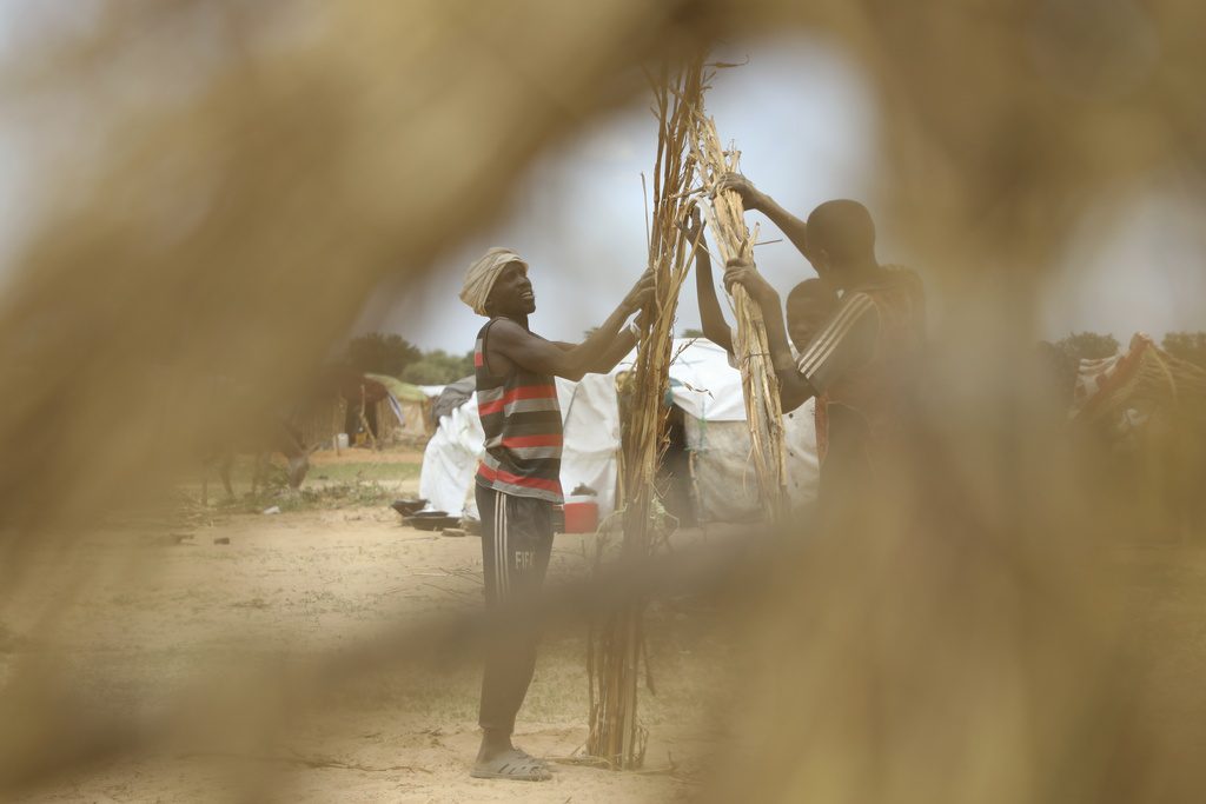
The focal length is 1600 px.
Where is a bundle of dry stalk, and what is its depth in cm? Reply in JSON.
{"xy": [649, 420], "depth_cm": 502.5}
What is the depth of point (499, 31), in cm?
245.8
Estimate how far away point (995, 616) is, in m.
2.53
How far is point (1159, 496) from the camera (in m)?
2.52
